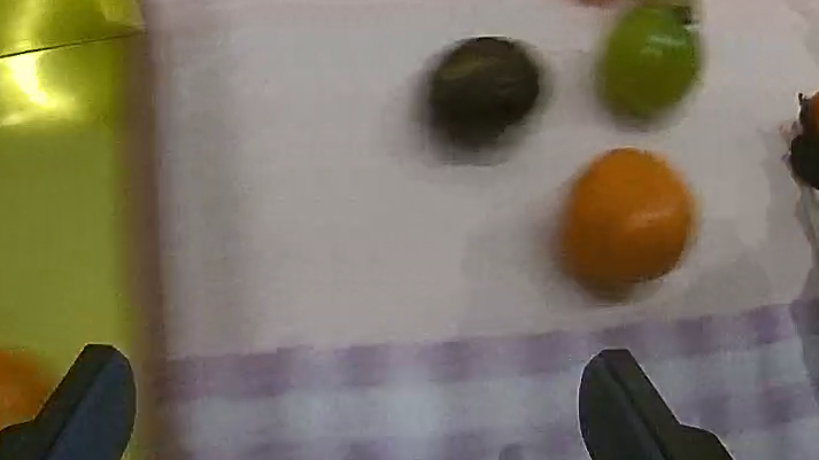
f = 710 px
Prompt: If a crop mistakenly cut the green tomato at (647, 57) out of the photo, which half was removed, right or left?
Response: right

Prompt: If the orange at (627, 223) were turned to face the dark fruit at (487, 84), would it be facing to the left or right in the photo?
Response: left

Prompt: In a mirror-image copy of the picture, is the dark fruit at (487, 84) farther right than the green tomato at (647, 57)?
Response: yes

